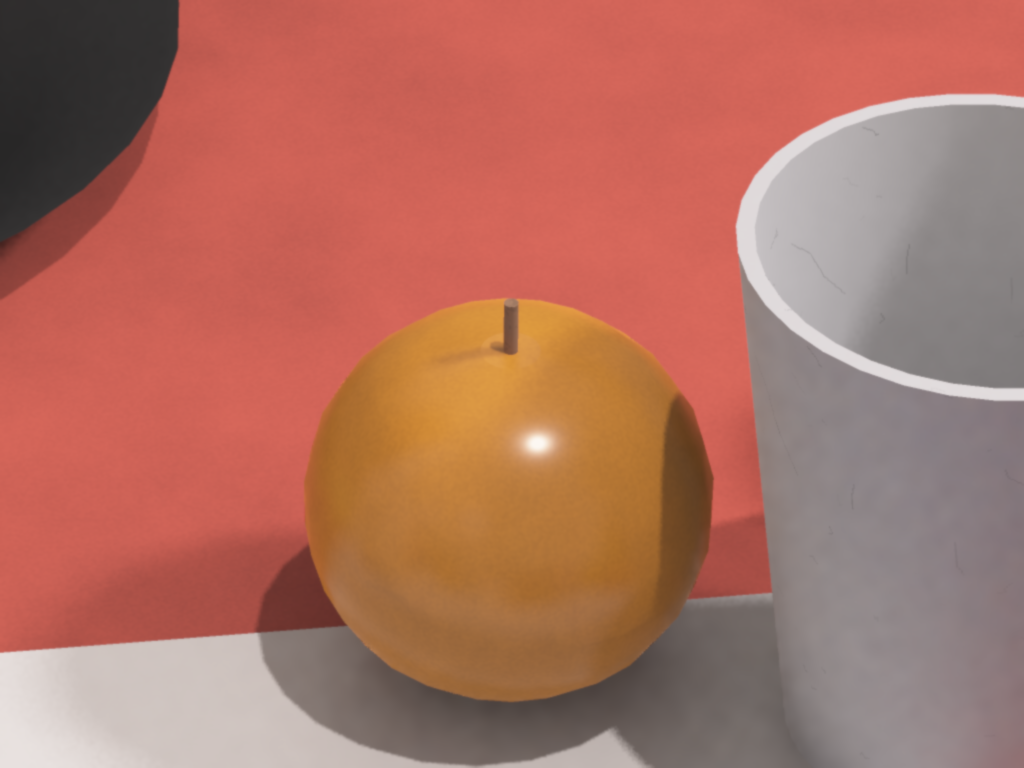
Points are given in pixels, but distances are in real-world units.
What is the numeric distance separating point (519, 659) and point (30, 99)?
0.718ft

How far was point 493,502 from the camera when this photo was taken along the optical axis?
28.94 inches

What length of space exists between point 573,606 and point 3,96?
0.231m

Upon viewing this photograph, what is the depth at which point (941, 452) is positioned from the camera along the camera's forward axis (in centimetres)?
69.2

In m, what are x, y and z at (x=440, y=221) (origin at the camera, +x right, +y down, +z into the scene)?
(-0.014, -0.033, 0.894)

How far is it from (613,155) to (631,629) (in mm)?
184

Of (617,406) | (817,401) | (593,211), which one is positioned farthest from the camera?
(593,211)

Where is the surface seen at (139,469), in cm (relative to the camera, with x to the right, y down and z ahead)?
(-7.0, 1.6, 83.1)

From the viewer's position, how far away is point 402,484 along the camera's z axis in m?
0.740

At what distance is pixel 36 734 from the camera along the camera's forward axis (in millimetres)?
770

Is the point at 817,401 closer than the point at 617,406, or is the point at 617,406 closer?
the point at 817,401

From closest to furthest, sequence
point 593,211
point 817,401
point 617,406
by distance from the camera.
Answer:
point 817,401 → point 617,406 → point 593,211

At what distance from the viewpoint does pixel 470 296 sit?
2.868 feet

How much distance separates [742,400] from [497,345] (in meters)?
0.109

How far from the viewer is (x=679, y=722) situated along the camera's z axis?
77.4 cm

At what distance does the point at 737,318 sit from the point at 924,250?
11.4cm

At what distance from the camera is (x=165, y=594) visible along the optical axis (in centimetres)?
80.2

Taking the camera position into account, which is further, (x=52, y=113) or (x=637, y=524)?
(x=52, y=113)

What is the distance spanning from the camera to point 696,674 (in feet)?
2.573

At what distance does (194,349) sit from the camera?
33.85 inches

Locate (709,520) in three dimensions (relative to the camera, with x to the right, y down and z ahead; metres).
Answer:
(0.034, 0.024, 0.762)

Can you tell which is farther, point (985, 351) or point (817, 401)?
point (985, 351)

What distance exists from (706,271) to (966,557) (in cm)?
18.4
